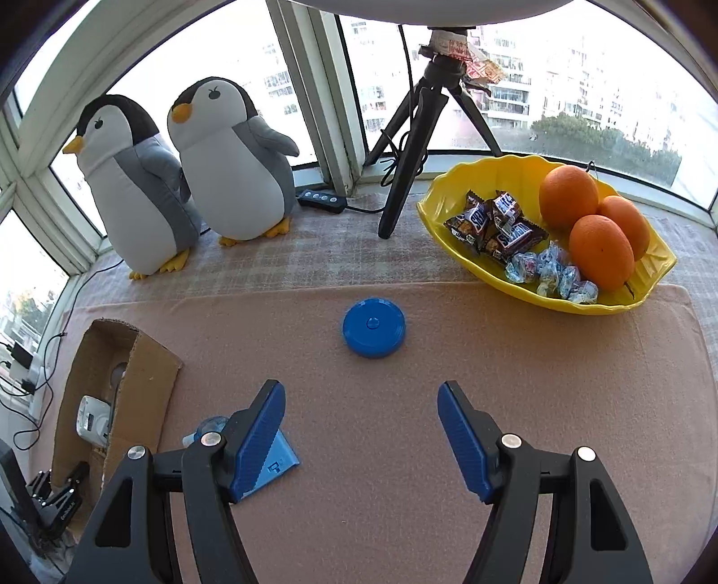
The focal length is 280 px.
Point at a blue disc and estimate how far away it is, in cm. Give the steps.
Location: (375, 327)
Edge pixels: (342, 327), (405, 327)
Size in pixels = 405 − 342 = 63 px
Real size ≈ 5.0 cm
Distance = focal length × real size / size in pixels = 280 × 5.0 / 63 = 22.2 cm
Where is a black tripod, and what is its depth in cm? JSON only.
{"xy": [425, 100], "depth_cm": 18.6}
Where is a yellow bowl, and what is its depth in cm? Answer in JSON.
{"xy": [519, 175], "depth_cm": 25.9}
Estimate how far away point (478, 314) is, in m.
0.22
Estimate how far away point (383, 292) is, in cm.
24.6
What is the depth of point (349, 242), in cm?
29.3
